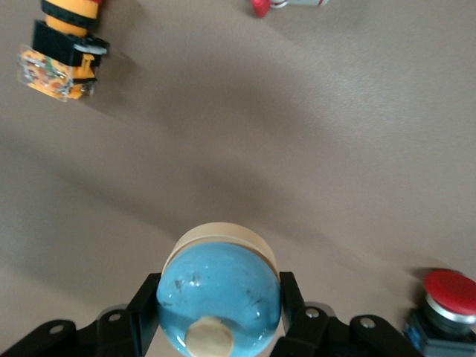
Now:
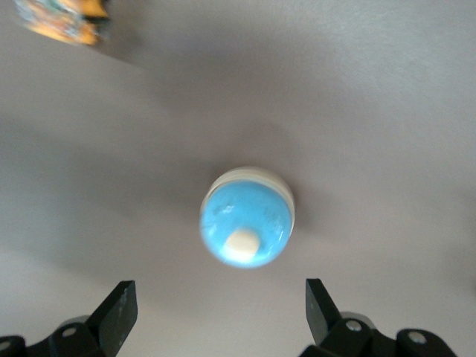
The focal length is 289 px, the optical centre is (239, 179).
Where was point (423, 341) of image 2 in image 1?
on the gripper
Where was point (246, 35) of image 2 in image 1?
[208, 106]
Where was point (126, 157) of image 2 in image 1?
[96, 192]
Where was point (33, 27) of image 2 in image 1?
[30, 83]
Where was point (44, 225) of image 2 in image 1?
[8, 246]
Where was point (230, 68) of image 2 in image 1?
[193, 130]
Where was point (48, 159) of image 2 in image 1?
[24, 186]
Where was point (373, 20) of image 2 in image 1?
[307, 109]
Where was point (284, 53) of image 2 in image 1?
[237, 124]
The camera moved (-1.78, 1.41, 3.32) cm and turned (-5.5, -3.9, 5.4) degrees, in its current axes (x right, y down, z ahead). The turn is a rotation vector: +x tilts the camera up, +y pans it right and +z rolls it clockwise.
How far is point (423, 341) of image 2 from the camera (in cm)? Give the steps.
Same point in image 1: it moves with the camera, so can't triangulate
Depth ~ 9.2 cm
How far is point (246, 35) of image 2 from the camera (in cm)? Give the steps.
Same point in image 1: (208, 106)
Lens distortion: small
Corrected for the turn = (208, 106) rotated by (5.5, 3.9, -5.4) degrees = (219, 79)
Disparity in y = 79 - 35 = 44 px
Pixels from centre = 79 - 179 = -100 px
Depth = (focal length * move down - pixels from centre * move ahead) / disparity = (289 * 1.41 - (-100) * 3.32) / 44 = (407.49 - (-332)) / 44 = 739.49 / 44 = 16.8 cm
